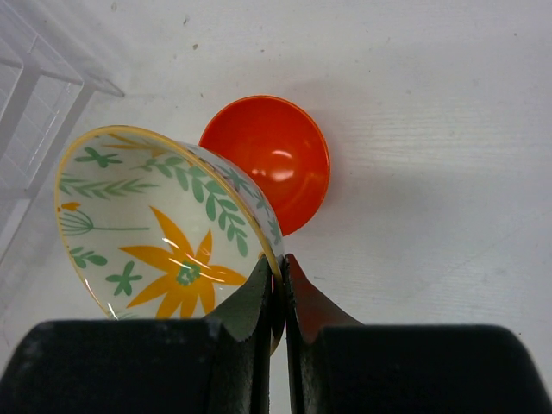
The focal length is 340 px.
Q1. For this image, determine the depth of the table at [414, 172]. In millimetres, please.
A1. About 280 millimetres from the camera.

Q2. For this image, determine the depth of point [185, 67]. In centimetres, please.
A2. Its depth is about 33.0 centimetres.

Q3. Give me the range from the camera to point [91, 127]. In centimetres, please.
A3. It's 37.4 centimetres away.

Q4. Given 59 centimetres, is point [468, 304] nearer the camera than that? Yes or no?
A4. Yes.

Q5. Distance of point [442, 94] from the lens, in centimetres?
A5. Roughly 26.6 centimetres.

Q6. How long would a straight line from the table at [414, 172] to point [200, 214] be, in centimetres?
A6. Approximately 18.5 centimetres.

